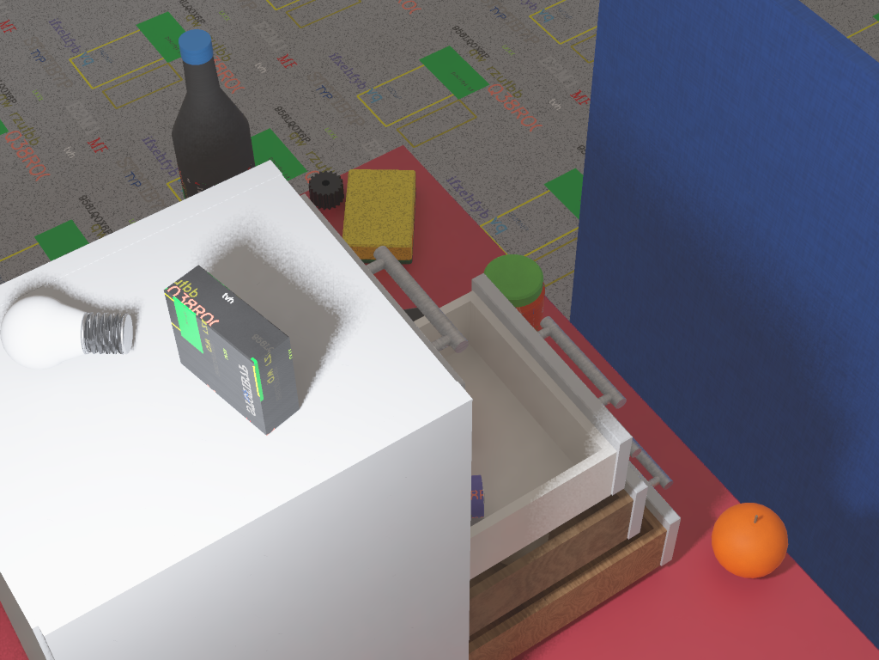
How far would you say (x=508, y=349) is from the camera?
122.4cm

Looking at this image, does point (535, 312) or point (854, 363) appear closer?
point (535, 312)

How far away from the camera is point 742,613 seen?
1.36 meters

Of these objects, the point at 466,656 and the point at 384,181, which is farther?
the point at 384,181

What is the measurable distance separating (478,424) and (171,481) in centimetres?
40.5

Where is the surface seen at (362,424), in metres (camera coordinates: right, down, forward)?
(-0.046, 0.057, 0.906)

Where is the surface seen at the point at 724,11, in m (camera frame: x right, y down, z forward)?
(0.299, -0.333, 1.588)

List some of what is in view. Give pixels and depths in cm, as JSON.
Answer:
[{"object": "sponge", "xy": [380, 213], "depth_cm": 162.6}, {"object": "gear", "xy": [326, 190], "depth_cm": 165.7}]

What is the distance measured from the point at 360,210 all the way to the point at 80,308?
68.9 cm

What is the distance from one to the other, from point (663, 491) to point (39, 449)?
0.71 metres

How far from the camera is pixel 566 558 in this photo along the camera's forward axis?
1.24 meters

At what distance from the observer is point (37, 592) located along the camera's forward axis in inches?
32.98

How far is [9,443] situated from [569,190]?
1.74 metres

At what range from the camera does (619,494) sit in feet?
4.06

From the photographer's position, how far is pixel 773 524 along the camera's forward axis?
4.422ft

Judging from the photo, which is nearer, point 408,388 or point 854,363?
point 408,388

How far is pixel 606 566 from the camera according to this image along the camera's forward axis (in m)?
1.30

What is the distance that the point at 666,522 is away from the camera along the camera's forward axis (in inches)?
51.85
